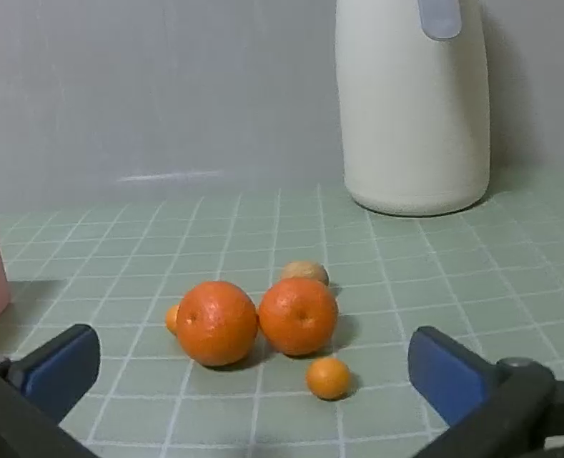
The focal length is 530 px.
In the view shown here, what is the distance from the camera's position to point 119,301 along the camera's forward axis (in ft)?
1.137

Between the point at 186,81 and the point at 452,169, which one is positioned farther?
the point at 186,81

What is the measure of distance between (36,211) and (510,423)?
567 mm

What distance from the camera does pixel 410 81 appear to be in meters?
0.385

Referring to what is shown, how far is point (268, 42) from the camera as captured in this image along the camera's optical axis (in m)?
0.516

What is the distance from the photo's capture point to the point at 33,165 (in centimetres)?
58.0

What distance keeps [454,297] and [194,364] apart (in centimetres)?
15.8

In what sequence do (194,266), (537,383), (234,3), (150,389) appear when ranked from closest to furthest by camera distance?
1. (537,383)
2. (150,389)
3. (194,266)
4. (234,3)

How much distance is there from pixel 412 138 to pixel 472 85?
67 millimetres

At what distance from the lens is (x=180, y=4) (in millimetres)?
506

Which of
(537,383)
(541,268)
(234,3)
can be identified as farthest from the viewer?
(234,3)

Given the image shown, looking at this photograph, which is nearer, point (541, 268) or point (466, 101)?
point (541, 268)

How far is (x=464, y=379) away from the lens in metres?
0.104

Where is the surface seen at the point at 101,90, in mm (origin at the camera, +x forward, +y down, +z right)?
(544, -151, -197)

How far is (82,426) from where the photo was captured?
230 millimetres

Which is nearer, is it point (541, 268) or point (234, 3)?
point (541, 268)

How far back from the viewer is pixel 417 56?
1.235ft

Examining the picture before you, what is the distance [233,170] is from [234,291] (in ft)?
1.025

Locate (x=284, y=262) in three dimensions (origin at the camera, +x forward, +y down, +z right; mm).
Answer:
(382, 24, 2)

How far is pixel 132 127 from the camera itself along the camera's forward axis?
556 mm

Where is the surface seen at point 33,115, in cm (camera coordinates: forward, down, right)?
(55.8, -13.0, -28.6)

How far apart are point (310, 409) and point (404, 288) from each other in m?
0.122

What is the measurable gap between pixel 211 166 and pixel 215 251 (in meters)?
0.180
